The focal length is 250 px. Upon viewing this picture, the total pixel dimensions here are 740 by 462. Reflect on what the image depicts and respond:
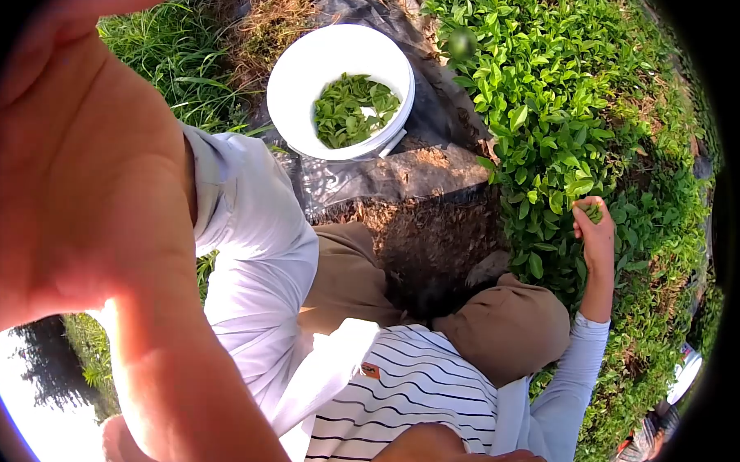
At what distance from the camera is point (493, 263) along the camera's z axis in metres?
0.584

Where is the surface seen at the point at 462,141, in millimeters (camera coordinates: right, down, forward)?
(257, -242, 624)

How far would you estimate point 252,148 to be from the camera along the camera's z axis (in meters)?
0.142

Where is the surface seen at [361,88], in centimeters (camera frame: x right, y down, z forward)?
(-1.5, -36.3, 56.9)

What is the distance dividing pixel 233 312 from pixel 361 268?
7.71 inches

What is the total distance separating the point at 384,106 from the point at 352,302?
1.659 ft

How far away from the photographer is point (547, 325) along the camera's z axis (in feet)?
0.932

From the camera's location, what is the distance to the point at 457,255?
64.7 centimetres

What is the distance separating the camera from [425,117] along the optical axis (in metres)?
0.588

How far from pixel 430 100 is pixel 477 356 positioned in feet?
1.924

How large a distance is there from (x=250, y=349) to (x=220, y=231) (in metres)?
0.112

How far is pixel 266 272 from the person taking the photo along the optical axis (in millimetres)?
225

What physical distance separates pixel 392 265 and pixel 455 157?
32.5cm

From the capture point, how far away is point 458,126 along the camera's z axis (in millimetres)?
617

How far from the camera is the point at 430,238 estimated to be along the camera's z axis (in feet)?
2.108

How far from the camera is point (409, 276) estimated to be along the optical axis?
67.0 cm

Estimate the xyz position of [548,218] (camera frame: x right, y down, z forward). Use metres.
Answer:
(0.331, -0.023, 0.378)
